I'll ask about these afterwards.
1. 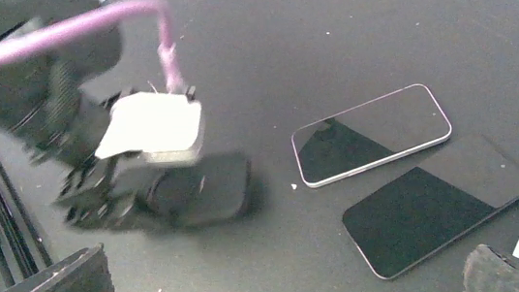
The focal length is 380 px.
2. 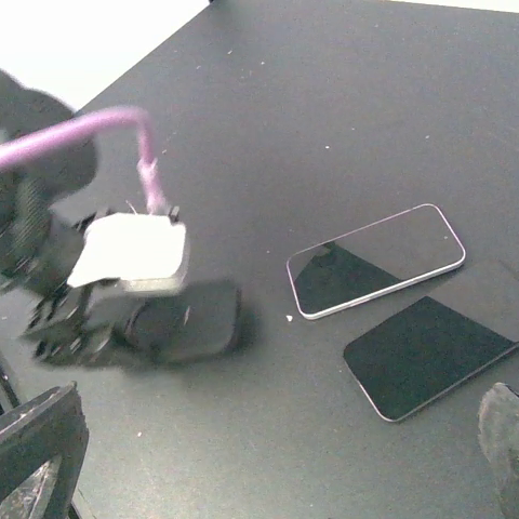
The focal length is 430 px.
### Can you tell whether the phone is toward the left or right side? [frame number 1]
Right

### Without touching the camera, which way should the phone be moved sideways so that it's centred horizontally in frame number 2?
Left

